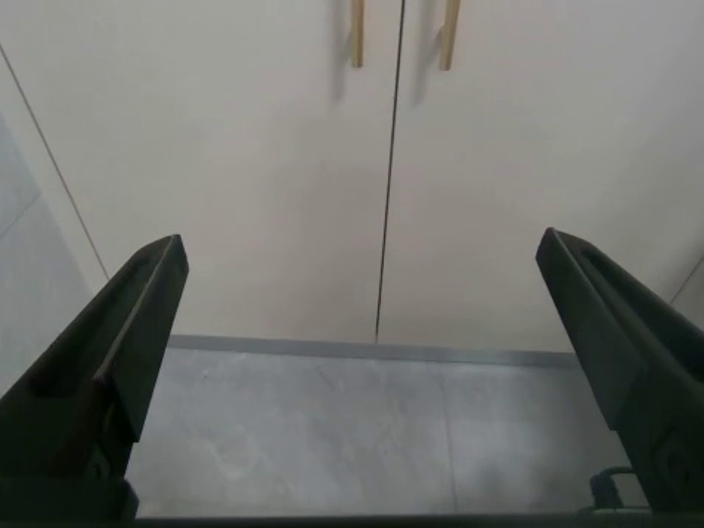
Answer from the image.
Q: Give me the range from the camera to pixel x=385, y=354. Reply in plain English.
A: Pixel x=385, y=354 sits about 0.855 meters away.
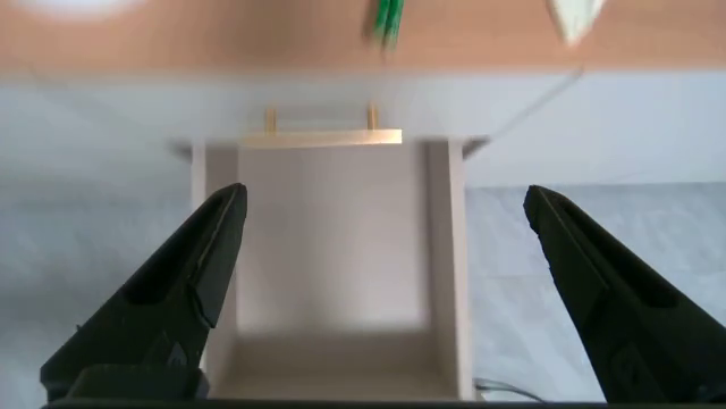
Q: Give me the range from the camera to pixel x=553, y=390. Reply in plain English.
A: Pixel x=553, y=390 sits about 0.961 meters away.
